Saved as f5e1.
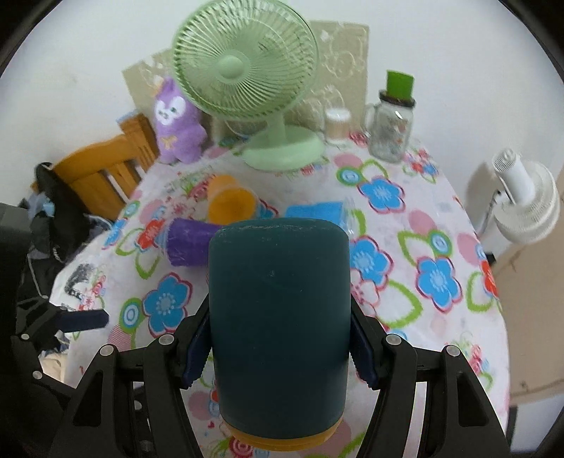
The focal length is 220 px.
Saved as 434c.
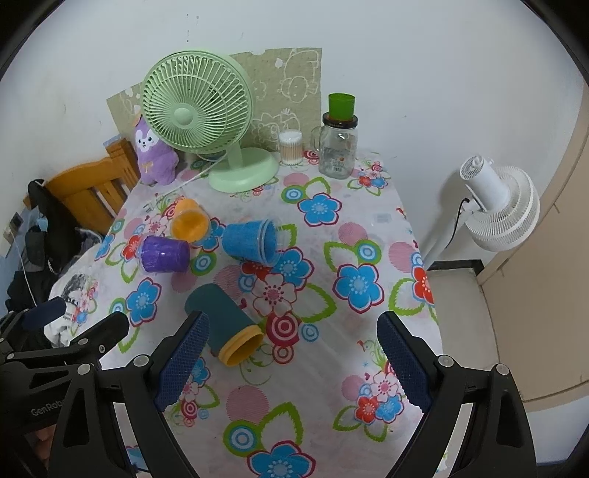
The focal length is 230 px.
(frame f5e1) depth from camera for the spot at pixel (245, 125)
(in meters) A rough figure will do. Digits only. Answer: 0.50
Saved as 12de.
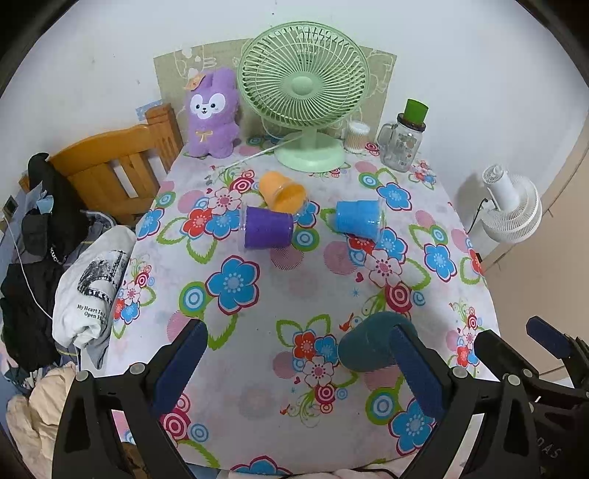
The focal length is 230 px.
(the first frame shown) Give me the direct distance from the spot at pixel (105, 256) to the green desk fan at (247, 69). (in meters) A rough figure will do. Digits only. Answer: 0.41
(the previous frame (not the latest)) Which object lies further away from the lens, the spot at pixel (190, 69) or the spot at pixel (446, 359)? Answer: spot at pixel (190, 69)
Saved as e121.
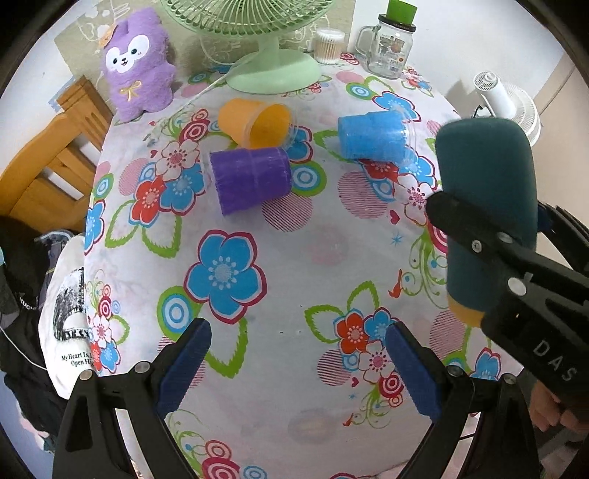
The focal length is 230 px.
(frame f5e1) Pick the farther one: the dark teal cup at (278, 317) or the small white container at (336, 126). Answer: small white container
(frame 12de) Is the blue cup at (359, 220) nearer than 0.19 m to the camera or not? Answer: no
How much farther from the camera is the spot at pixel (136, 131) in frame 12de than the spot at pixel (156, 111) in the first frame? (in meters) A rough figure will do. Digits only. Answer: 0.06
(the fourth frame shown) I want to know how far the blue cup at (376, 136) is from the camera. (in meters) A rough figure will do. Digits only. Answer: 0.21
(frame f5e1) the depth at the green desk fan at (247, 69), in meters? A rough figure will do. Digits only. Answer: 0.21
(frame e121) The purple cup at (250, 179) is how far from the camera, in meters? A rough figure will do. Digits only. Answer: 0.19
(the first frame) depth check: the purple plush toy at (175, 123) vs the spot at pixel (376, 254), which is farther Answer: purple plush toy at (175, 123)
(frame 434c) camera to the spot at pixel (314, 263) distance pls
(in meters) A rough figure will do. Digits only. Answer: 0.37
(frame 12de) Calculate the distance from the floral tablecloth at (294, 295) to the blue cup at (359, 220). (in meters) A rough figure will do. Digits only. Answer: 0.16
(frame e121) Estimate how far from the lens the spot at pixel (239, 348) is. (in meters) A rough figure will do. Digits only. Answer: 0.20
